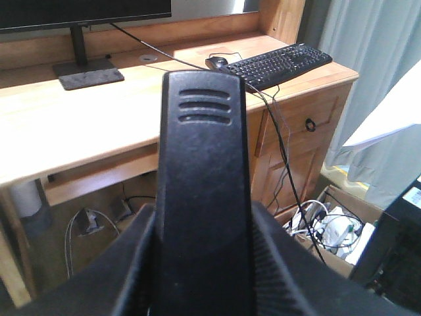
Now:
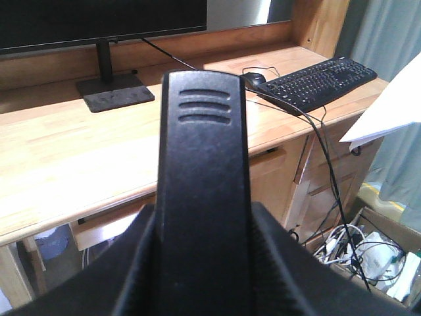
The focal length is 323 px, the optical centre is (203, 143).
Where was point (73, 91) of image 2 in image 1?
[49, 73]
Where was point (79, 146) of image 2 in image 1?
[51, 117]
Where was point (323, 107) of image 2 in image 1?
[277, 86]
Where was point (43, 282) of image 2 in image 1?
[27, 256]
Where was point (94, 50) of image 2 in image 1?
[69, 36]
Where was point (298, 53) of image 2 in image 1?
[264, 41]
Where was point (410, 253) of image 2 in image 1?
[367, 224]
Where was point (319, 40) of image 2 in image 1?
[283, 29]
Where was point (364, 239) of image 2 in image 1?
[327, 213]
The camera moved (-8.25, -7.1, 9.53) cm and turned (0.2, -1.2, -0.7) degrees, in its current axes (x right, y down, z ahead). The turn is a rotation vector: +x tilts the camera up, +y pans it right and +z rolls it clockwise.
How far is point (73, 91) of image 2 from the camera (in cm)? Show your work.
In image 1: (49, 73)
Lens distortion: small
Corrected for the turn = (49, 73) rotated by (-0.2, 1.2, 0.7) degrees = (58, 73)
Parallax in y = 73 - 91 = -18 px
Pixels from centre = 73 - 143 = -70 px
Depth = (focal length * move down - pixels from centre * move ahead) / parallax = (323 * (-7.1) - (-70) * 9.53) / (-18) = (-2293.3 - (-667.1)) / (-18) = -1626.2 / (-18) = 90.3 cm
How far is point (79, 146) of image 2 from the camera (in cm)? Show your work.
In image 1: (51, 117)
Lens distortion: small
Corrected for the turn = (51, 117) rotated by (-0.2, 1.2, 0.7) degrees = (60, 117)
Parallax in y = 117 - 146 = -29 px
Pixels from centre = 117 - 143 = -26 px
Depth = (focal length * move down - pixels from centre * move ahead) / parallax = (323 * (-7.1) - (-26) * 9.53) / (-29) = (-2293.3 - (-247.78)) / (-29) = -2045.52 / (-29) = 70.5 cm
